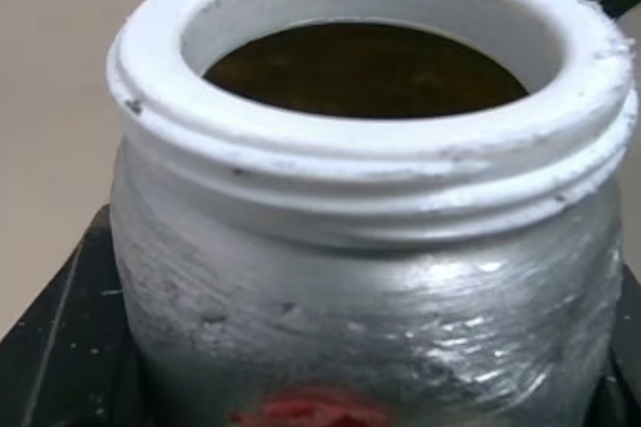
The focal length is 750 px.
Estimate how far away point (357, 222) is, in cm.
5.1
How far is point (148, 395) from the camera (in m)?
0.07
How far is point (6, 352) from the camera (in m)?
0.06
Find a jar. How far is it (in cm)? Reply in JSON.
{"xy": [372, 300], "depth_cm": 5.3}
